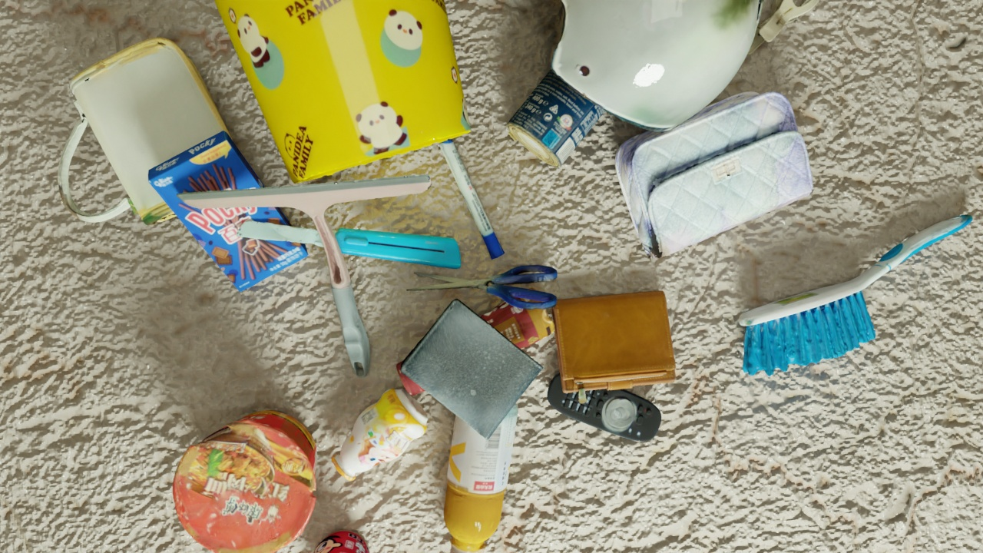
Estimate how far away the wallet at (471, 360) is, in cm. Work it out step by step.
Edges: (425, 333), (515, 405)
True size ≈ 12.0 cm
Size in pixels = sqrt((515 - 425)^2 + (405 - 333)^2) = 115 px
Focal length ≈ 700 px
Depth = focal length * true size / size in pixels = 700 * 12.0 / 115 = 73.0 cm
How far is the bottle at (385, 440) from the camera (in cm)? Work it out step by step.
Edges: (337, 471), (416, 403)
True size ≈ 11.4 cm
Size in pixels = sqrt((416 - 337)^2 + (471 - 403)^2) = 104 px
Depth = focal length * true size / size in pixels = 700 * 11.4 / 104 = 76.7 cm
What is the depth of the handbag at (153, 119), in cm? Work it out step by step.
Edges: (148, 40), (148, 224)
True size ≈ 19.0 cm
Size in pixels = 224 - 40 = 184 px
Depth = focal length * true size / size in pixels = 700 * 19.0 / 184 = 72.3 cm
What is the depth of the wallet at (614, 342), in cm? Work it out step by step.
Edges: (556, 346), (670, 335)
True size ≈ 12.9 cm
Size in pixels = sqrt((670 - 556)^2 + (346 - 335)^2) = 115 px
Depth = focal length * true size / size in pixels = 700 * 12.9 / 115 = 78.5 cm
